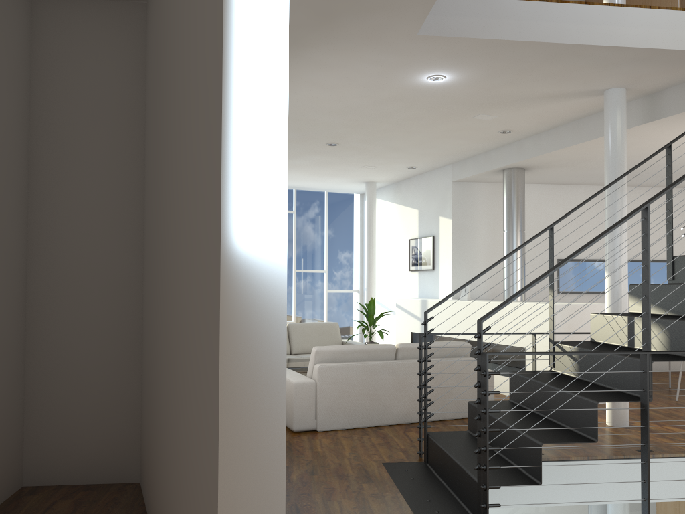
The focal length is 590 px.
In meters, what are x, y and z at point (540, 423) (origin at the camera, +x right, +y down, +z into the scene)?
(0.93, 0.71, 2.79)

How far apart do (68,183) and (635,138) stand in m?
4.24

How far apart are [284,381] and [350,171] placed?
630 cm

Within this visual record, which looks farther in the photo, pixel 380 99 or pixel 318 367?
pixel 380 99

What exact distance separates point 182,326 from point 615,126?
3731 mm

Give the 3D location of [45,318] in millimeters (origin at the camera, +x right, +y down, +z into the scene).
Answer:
(-1455, 224, 2902)

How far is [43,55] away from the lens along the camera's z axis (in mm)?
2933

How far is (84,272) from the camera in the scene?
293 centimetres

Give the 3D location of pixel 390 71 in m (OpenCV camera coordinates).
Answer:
(0.32, -1.33, 3.94)

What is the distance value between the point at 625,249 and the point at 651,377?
1.94 metres

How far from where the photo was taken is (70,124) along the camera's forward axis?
294 centimetres

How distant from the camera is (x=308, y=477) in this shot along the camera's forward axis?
9.92 ft

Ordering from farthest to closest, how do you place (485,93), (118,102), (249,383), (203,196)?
(485,93) → (118,102) → (203,196) → (249,383)

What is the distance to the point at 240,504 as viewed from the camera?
1.14m

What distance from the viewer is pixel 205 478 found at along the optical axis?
4.13ft

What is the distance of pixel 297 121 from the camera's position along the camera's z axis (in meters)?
5.12

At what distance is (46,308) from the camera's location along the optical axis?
2.90 m

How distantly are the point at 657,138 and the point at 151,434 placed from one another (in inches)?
177

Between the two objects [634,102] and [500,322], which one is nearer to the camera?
[634,102]

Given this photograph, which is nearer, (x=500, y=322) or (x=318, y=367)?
(x=318, y=367)

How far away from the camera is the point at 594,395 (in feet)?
8.54

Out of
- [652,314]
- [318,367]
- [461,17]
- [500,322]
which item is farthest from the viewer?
[500,322]

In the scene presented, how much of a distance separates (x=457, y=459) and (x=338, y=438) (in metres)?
1.19
